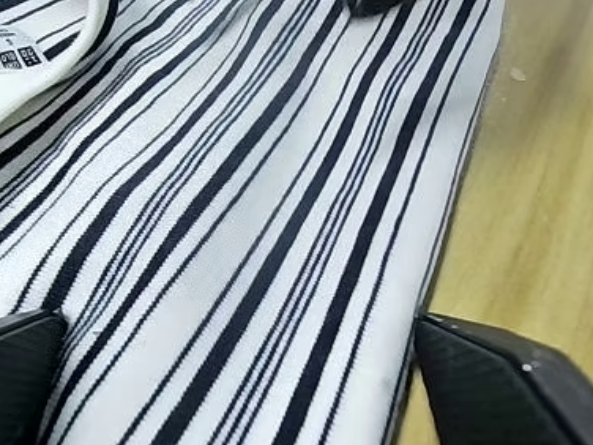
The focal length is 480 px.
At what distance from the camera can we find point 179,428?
76 mm

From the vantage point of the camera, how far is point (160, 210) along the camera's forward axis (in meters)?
0.109

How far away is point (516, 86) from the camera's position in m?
0.163

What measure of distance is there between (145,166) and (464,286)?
80 mm

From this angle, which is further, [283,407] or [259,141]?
[259,141]

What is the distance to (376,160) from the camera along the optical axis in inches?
5.09

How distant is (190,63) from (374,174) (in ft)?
0.214

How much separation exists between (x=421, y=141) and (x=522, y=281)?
0.044 metres

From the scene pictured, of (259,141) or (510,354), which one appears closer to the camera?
(510,354)

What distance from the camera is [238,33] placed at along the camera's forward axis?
0.161 meters

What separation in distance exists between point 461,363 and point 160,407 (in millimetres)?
51

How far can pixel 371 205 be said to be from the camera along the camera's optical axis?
0.119 metres

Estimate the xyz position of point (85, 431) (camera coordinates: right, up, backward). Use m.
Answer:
(-0.036, -0.036, -0.075)

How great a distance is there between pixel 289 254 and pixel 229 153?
3.4 cm

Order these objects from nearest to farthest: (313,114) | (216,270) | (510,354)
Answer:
(510,354) < (216,270) < (313,114)

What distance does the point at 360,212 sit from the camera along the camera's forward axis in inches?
4.61

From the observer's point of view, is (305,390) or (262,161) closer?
(305,390)

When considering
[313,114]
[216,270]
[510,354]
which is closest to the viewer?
[510,354]

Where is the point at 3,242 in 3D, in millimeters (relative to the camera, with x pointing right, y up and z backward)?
(-63, -4, -99)

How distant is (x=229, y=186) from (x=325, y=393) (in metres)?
0.057

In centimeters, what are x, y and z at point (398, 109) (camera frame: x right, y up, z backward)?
(2.8, 3.0, -14.2)

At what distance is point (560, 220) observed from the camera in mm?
130

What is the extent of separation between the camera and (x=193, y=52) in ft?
0.497
